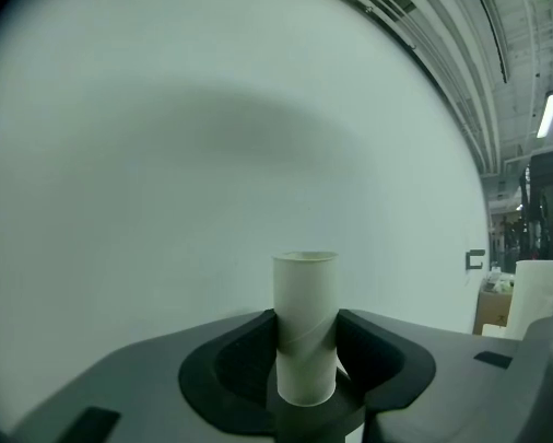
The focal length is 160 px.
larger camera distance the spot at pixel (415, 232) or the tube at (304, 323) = spot at pixel (415, 232)
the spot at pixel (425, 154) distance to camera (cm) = 34.5
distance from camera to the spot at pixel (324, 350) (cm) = 8.0
